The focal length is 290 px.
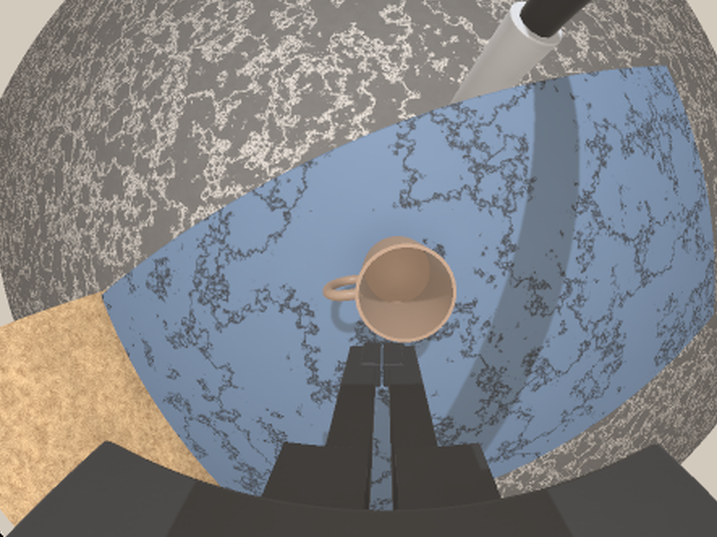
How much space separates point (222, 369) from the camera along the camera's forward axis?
0.387 metres

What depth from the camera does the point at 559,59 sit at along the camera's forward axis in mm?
1016

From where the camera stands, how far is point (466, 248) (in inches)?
13.14

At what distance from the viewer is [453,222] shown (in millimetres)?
330

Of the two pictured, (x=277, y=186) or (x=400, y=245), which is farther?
(x=277, y=186)

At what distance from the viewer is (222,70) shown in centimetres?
116.6

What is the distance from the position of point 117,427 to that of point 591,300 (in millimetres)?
798

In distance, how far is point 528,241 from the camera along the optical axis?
326 millimetres

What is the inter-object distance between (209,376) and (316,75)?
1320 mm

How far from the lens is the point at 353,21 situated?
1.084 meters

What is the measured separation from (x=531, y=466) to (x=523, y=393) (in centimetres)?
187.6

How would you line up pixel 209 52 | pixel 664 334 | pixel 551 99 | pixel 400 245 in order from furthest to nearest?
pixel 209 52
pixel 664 334
pixel 551 99
pixel 400 245

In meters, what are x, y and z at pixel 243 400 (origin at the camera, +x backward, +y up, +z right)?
(-0.394, -0.203, -0.180)

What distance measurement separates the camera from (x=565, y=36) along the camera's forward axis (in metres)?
0.976

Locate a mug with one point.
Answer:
(400, 290)

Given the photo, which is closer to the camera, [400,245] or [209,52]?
[400,245]

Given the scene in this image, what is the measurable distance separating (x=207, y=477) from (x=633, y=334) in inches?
34.55

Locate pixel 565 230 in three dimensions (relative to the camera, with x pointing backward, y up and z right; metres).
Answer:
(-0.319, 0.051, 0.280)
